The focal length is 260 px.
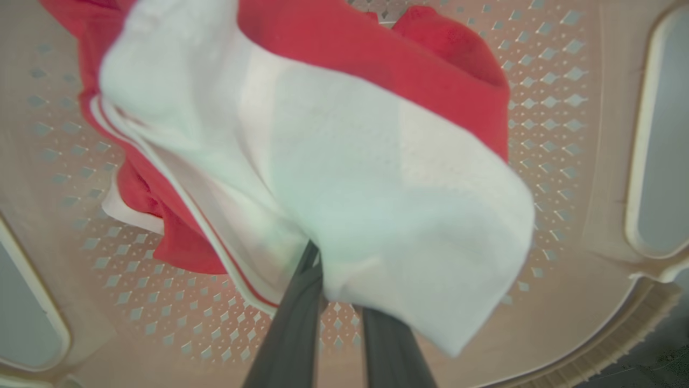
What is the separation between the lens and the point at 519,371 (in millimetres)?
120

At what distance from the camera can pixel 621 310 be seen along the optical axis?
116 mm

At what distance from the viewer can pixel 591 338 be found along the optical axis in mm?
118

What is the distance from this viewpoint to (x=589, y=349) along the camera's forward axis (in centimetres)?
11.7
